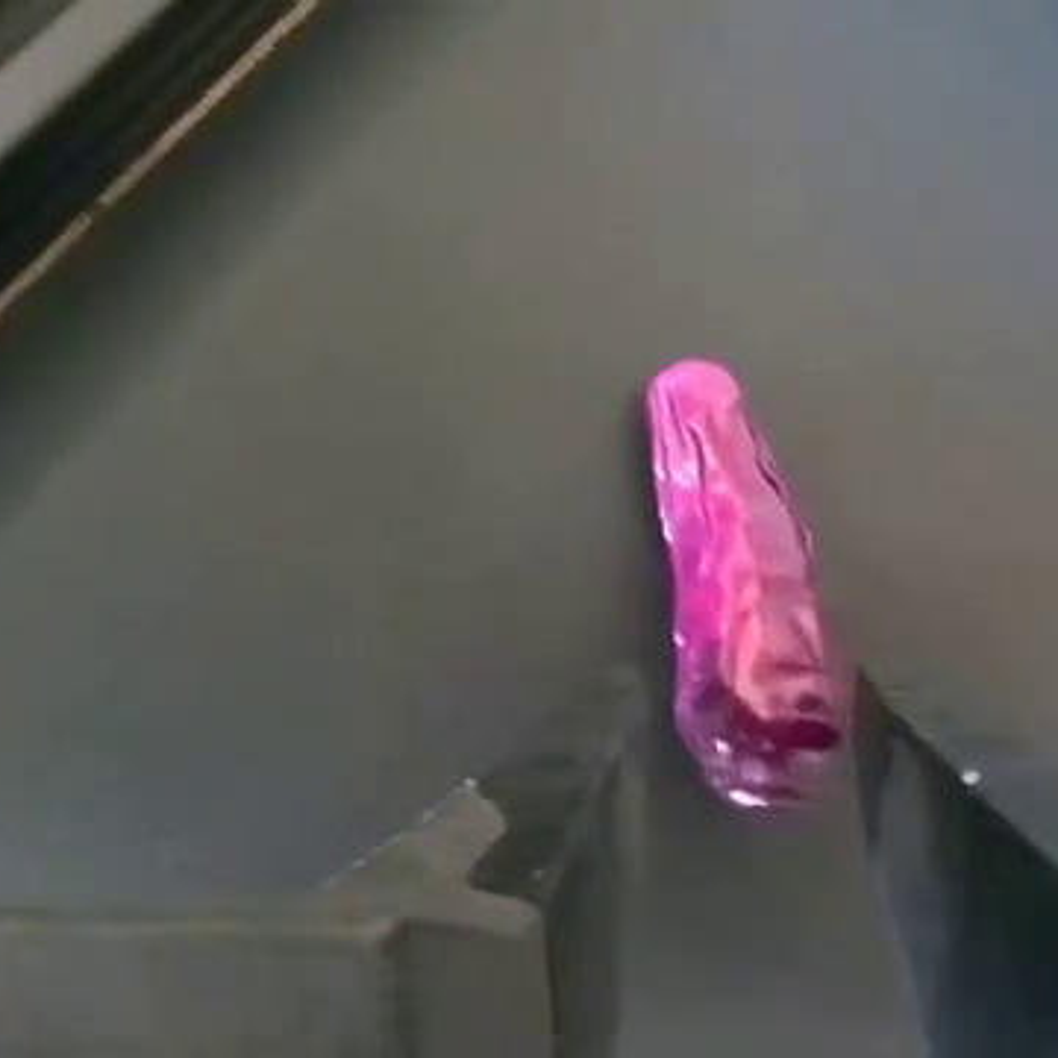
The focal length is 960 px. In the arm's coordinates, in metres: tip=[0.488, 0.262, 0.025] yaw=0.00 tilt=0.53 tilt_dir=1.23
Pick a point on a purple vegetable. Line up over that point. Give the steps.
Purple vegetable: pixel (739, 589)
Where the gripper would land: (754, 704)
Error right in the image ≈ -0.003 m
Error up in the image ≈ 0.013 m
Image right, in the arm's axes = (cos(yaw), sin(yaw)) = (cos(0.00), sin(0.00)) = (1.000, 0.000)
Image up, in the arm's axes = (-sin(yaw), cos(yaw)) = (0.000, 1.000)
Move = error right * image right + error up * image up = -0.003 * (1.000, 0.000) + 0.013 * (0.000, 1.000) = (-0.003, 0.013) m
Goal = tip + move = (0.488, 0.262) + (-0.003, 0.013) = (0.485, 0.275) m
Distance to move = sqrt((-0.003)^2 + 0.013^2) = 0.013 m
Already lined up (within 0.02 m)? 0.013 < 0.02, so yes
